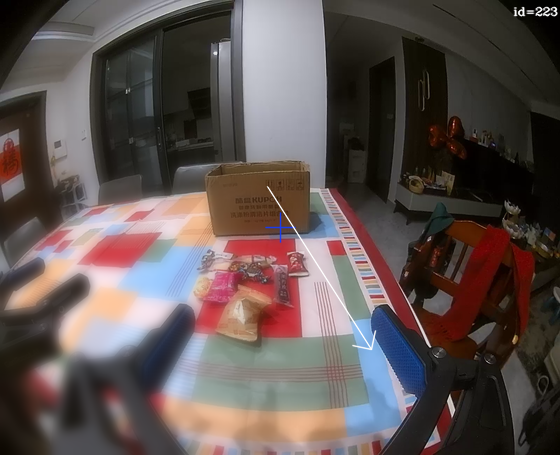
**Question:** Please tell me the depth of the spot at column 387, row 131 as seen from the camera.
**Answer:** 2471 mm

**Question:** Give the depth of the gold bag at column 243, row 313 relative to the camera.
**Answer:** 263 mm

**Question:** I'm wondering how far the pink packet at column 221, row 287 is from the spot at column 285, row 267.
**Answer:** 127 mm

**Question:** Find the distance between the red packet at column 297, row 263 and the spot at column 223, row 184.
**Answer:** 232 mm

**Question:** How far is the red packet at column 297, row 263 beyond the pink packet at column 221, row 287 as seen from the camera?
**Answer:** 63 mm

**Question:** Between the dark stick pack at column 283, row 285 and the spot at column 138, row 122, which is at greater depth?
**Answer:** The spot at column 138, row 122

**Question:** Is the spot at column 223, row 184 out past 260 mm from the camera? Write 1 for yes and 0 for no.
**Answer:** 1

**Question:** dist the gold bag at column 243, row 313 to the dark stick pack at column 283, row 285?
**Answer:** 96 mm

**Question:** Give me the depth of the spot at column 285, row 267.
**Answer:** 396 mm

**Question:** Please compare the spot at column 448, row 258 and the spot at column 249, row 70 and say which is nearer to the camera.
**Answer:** The spot at column 448, row 258

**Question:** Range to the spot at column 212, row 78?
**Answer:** 1352 mm

